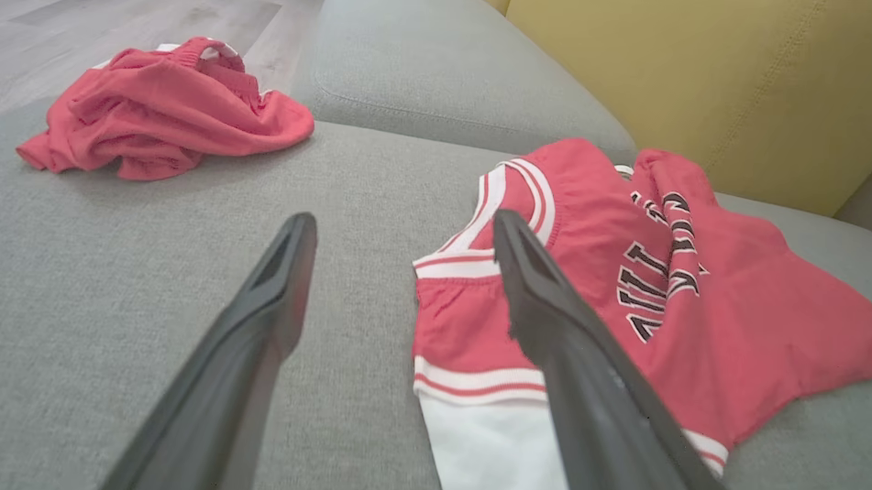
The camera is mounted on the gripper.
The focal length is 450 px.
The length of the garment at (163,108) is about 177 mm.
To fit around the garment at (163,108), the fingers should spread 84 mm.
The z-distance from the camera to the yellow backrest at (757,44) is 592 mm.
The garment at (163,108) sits 287 mm from the camera.
